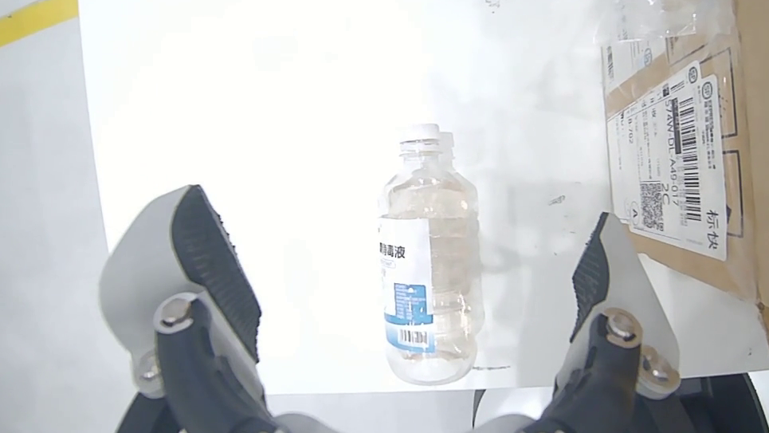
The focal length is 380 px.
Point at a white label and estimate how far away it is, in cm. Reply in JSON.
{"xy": [666, 168], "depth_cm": 18.9}
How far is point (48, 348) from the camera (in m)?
1.240
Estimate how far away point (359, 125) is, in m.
0.322
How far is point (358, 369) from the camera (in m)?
0.337
